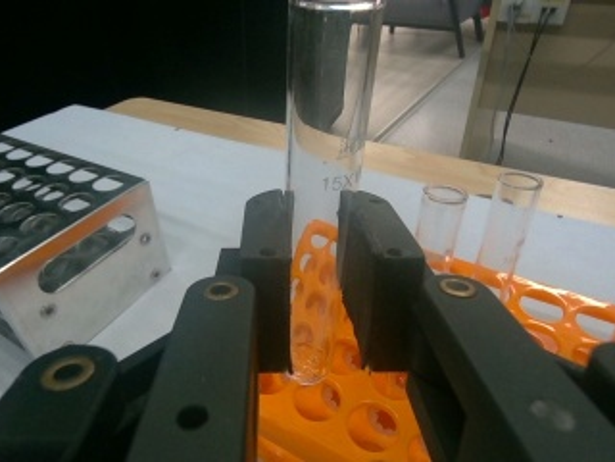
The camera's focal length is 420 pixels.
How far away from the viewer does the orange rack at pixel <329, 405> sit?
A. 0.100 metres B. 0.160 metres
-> B
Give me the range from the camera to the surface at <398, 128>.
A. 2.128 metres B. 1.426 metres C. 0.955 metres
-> A
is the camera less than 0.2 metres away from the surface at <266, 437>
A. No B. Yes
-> B
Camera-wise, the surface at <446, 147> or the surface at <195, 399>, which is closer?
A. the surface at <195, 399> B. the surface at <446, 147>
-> A
